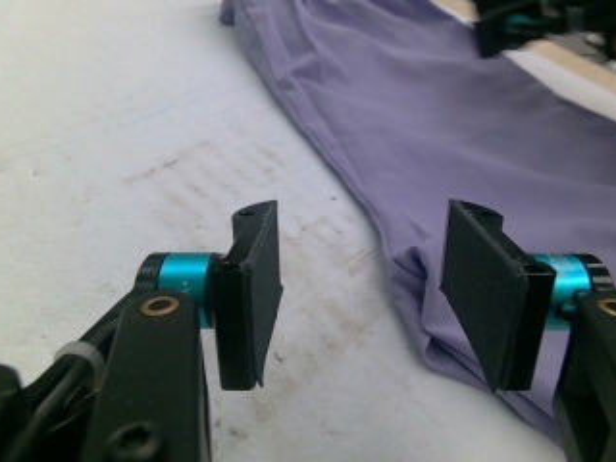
For point (235, 270) versus point (422, 176), closer to the camera is point (235, 270).
For point (360, 210) versus point (62, 27), closer to the camera is point (360, 210).
For point (160, 201) versus point (216, 27), closer to the camera is point (160, 201).
The distance between the lens and point (384, 332) is 6 inches.
